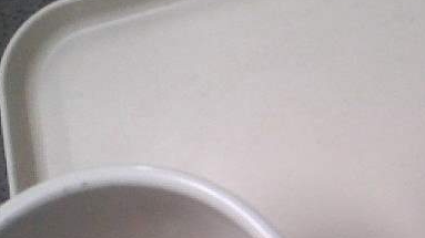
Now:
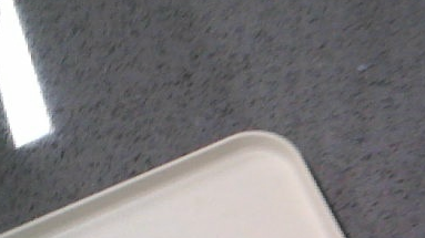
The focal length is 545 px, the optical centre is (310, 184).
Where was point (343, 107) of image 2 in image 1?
out of view
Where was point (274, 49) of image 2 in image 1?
out of view
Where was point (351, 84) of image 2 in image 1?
out of view
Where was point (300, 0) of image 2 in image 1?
out of view
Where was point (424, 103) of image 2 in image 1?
out of view
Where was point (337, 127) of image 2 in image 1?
out of view
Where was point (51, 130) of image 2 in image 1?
out of view
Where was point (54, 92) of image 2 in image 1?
out of view
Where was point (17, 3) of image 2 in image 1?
out of view
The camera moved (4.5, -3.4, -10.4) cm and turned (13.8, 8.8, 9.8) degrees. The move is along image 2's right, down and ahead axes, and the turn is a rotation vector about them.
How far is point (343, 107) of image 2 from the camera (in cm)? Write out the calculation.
Same point in image 1: out of view, so can't triangulate
Depth: about 37.7 cm
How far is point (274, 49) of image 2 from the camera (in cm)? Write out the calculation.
Same point in image 1: out of view, so can't triangulate
Depth: about 40.2 cm
